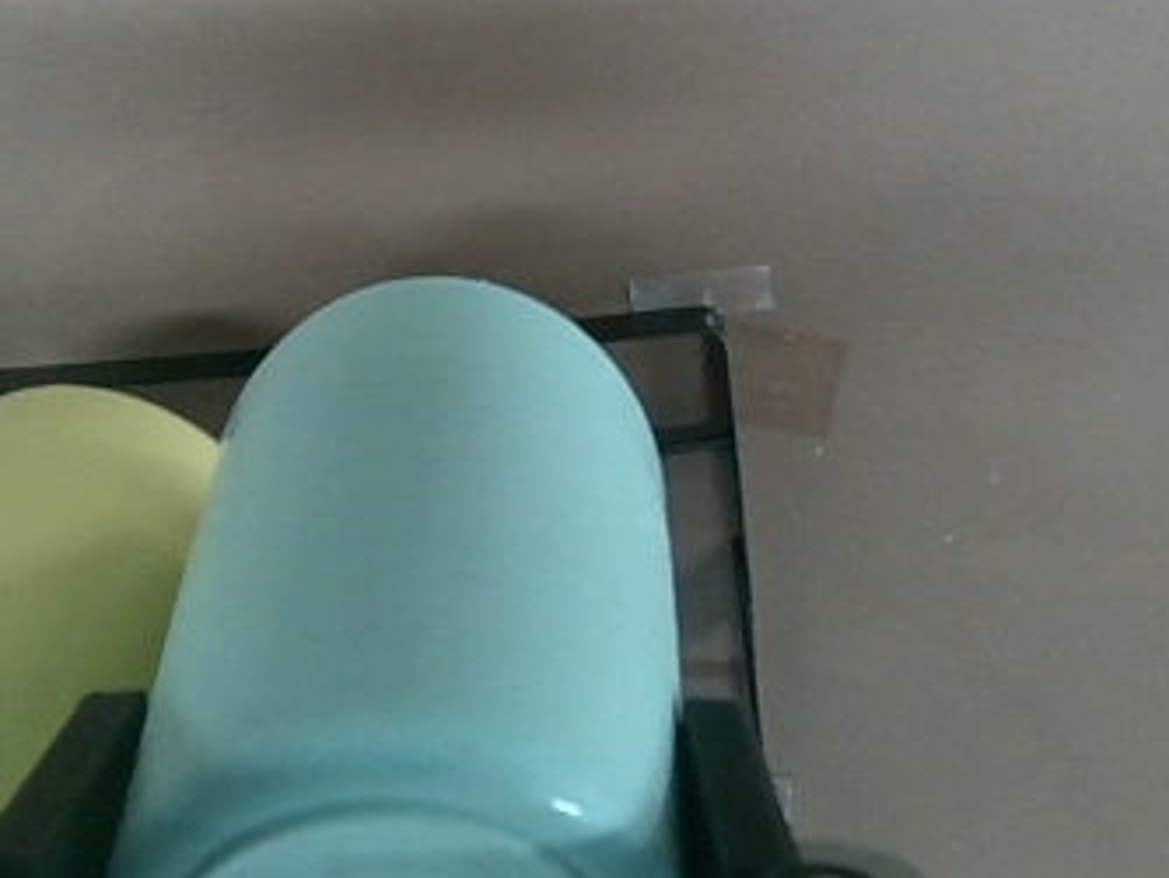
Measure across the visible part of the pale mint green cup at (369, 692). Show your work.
Physical size: about 5.8 cm
Edge pixels: (152, 692), (673, 692)
Size in the image = 673 - 152 = 521 px
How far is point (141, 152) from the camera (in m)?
0.294
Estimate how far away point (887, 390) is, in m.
0.296
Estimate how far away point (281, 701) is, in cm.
13.7
